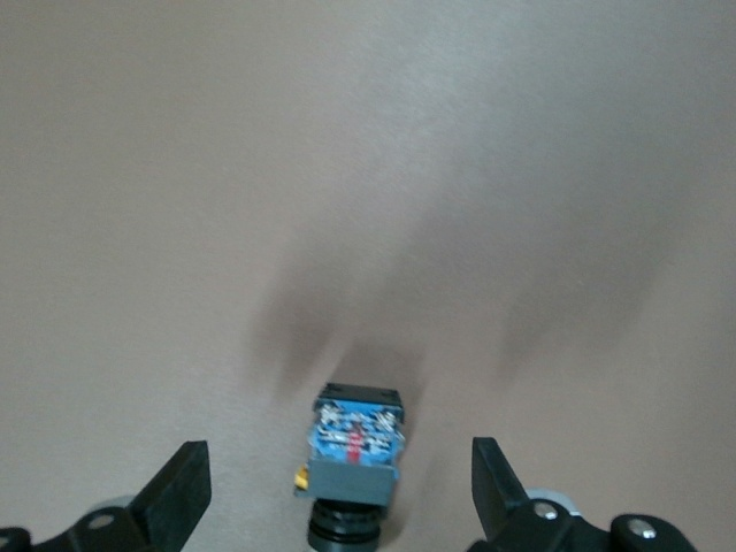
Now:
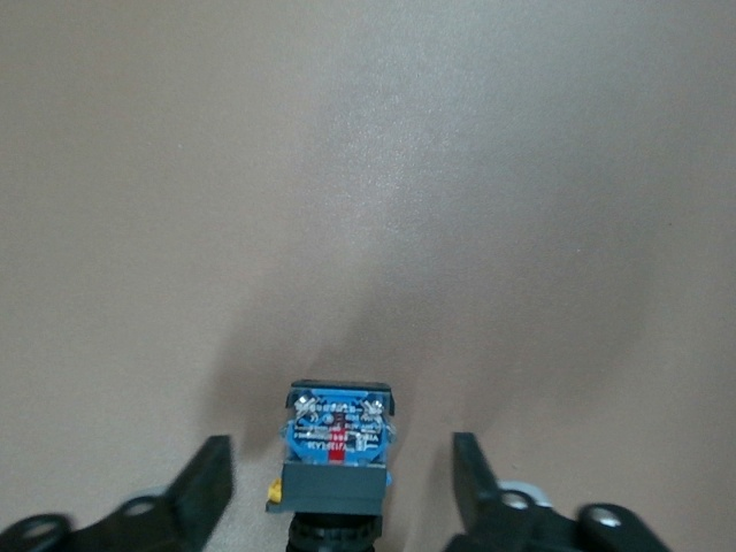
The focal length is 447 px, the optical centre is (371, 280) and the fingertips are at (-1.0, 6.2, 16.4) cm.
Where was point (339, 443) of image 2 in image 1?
[355, 446]
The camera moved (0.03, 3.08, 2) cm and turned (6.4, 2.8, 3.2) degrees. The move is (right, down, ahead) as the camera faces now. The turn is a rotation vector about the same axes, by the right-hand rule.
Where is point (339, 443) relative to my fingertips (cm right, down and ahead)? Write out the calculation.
In image 1: (355, 446)
Lens distortion: small
Corrected for the turn = (355, 446) rotated by (-6.4, -2.8, -3.2) degrees = (343, 507)
Disparity in y = 507 - 443 = 64 px
Pixels from centre = 507 - 280 = 227 px
Depth = (focal length · move down - pixels from centre · move ahead) / disparity = (447 · 3.08 - 227 · 2) / 64 = (1376.76 - 454) / 64 = 922.76 / 64 = 14.4 cm
Right of the camera = (x - centre x) · depth / focal length = (339 - 371) · 14.4 / 447 = -1.0 cm
Down from the camera = (y - centre y) · depth / focal length = (443 - 280) · 14.4 / 447 = 5.3 cm
Offset = (right, down, depth) - fingertips = (-1.0, 5.3, 14.4) - (-1.0, 6.2, 16.4) = (0.0, -0.9, -2.0) cm
Between the fingers? maybe
